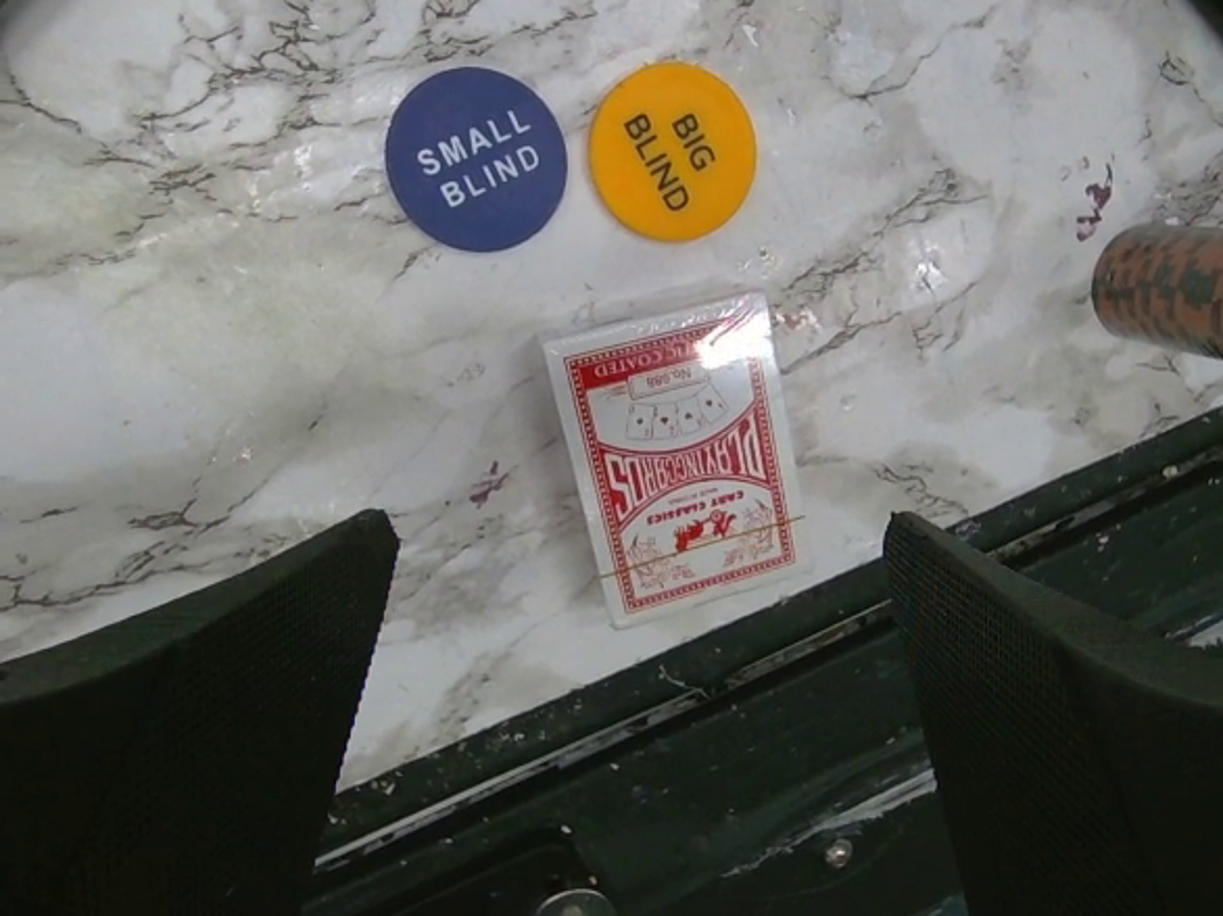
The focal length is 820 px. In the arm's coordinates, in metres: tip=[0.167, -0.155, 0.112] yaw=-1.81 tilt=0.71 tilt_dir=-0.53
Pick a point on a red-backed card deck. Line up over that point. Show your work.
Red-backed card deck: at (670, 403)
Where the gripper would land: (578, 435)
Offset right in the picture ≈ 0.027 m
Offset up in the picture ≈ 0.008 m
Picture right, in the arm's axes = (cos(yaw), sin(yaw)) = (cos(-1.81), sin(-1.81)) = (-0.237, -0.972)
Picture up, in the arm's axes = (-sin(yaw), cos(yaw)) = (0.972, -0.237)
Move = offset right * picture right + offset up * picture up = 0.027 * (-0.237, -0.972) + 0.008 * (0.972, -0.237) = (0.001, -0.028) m
New position = tip + move = (0.167, -0.155) + (0.001, -0.028) = (0.168, -0.183) m
Distance to move = sqrt(0.001^2 + (-0.028)^2) = 0.028 m
Lined up before the move (within 0.02 m)? 0.028 >= 0.02, so no
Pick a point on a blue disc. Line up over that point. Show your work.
Blue disc: at (474, 145)
Where the gripper would land: (578, 435)
Offset right in the picture ≈ -0.024 m
Offset up in the picture ≈ 0.078 m
Picture right, in the arm's axes = (cos(yaw), sin(yaw)) = (cos(-1.81), sin(-1.81)) = (-0.237, -0.972)
Picture up, in the arm's axes = (-sin(yaw), cos(yaw)) = (0.972, -0.237)
Move = offset right * picture right + offset up * picture up = -0.024 * (-0.237, -0.972) + 0.078 * (0.972, -0.237) = (0.082, 0.005) m
New position = tip + move = (0.167, -0.155) + (0.082, 0.005) = (0.249, -0.150) m
Distance to move = sqrt(0.082^2 + 0.005^2) = 0.082 m
Lined up before the move (within 0.02 m)? 0.082 >= 0.02, so no
